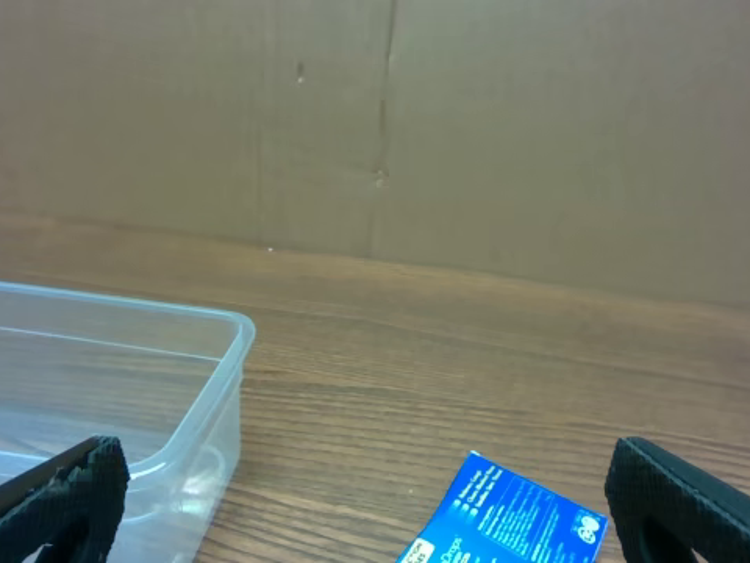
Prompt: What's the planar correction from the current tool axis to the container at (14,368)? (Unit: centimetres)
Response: Go 24.4 centimetres to the left and 13.2 centimetres down.

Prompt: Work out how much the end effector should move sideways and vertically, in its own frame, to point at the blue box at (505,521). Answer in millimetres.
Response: To line the gripper up with the blue box at (505,521) in its own frame, it should move 76 millimetres to the right and 155 millimetres down.

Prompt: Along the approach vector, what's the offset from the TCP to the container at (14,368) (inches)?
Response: Something like 8.7 inches.

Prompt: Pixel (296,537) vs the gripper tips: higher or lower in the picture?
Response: Pixel (296,537) is lower in the picture.

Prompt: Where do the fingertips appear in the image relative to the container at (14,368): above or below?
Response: The fingertips appear below the container at (14,368) in the image.

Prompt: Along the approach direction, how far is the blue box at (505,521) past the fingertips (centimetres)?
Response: Around 11.8 centimetres forward.

